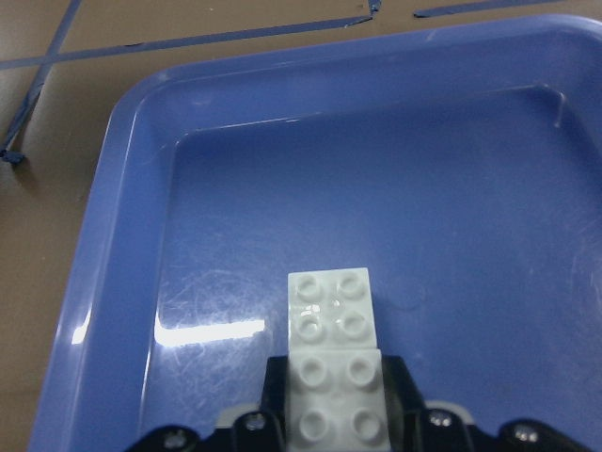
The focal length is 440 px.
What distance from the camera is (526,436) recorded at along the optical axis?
102mm

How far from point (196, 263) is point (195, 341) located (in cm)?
3.8

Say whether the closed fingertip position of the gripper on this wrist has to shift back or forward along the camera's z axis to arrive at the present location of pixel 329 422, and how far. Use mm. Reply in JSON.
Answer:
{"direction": "back", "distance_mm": 20}

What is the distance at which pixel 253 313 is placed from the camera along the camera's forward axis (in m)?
0.189

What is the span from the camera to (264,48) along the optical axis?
29.9cm

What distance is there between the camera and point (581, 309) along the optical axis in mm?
174

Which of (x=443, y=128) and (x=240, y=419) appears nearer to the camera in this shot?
(x=240, y=419)

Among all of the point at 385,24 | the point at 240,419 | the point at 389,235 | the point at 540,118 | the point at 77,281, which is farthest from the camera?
the point at 385,24

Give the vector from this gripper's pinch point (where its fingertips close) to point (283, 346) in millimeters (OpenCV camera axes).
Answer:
(-20, -8, 19)

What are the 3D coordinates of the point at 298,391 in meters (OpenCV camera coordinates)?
(-0.001, 0.055, 0.146)

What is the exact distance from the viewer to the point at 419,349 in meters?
0.172

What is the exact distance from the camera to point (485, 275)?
0.186 m

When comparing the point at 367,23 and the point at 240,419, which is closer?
the point at 240,419

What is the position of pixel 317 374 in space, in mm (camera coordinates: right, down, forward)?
(5, 50, 149)

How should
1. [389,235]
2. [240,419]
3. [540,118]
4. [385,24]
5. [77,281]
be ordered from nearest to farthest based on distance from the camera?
[240,419] → [77,281] → [389,235] → [540,118] → [385,24]

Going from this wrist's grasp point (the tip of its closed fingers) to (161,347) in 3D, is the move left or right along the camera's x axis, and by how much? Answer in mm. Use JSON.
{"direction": "left", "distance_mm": 72}

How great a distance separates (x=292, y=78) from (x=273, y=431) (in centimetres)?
18.6

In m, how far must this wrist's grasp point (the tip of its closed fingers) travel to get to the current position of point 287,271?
0.057

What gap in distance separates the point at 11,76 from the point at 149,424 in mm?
279

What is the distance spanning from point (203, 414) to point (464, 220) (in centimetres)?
14.0

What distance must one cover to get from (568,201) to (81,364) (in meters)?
0.217

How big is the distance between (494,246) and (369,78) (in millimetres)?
113

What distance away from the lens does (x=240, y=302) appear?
19.3 cm

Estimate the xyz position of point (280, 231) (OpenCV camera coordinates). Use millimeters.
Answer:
(-11, 2, 211)

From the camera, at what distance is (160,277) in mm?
205

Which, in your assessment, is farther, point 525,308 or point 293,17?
point 293,17

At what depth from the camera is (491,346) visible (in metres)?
0.170
